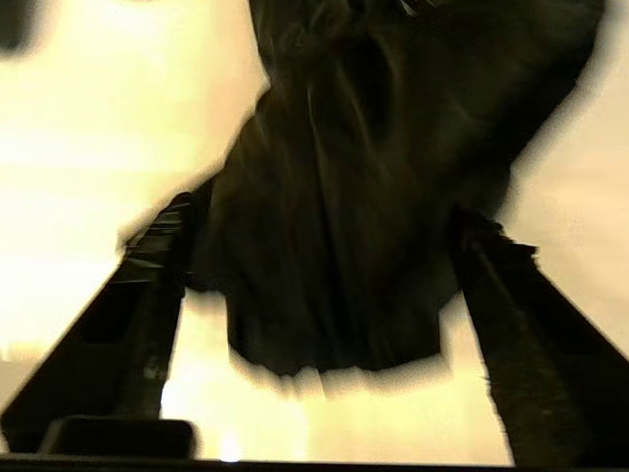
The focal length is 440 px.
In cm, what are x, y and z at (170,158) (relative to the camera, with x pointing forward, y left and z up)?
(22.9, 7.7, 4.2)

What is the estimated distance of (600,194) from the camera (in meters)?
0.262

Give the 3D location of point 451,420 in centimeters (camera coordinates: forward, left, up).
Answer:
(35.9, -11.0, -14.9)

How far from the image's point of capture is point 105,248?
22.0 cm

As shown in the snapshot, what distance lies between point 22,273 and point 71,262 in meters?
0.025

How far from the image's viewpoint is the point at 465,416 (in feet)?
1.181

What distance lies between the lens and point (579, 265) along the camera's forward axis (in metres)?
0.257

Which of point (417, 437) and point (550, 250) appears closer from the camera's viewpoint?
point (550, 250)

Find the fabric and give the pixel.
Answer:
(349, 215)

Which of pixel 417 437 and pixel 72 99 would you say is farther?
pixel 417 437

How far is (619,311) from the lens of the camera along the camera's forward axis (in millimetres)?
258

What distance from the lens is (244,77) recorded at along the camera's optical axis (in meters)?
0.239

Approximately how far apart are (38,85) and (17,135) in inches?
1.13

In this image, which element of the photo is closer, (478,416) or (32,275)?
(32,275)

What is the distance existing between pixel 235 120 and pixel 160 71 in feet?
0.160

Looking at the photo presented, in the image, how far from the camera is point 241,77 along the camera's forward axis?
9.38 inches

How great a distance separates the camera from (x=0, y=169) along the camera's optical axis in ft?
0.707

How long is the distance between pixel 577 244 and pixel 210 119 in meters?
0.218
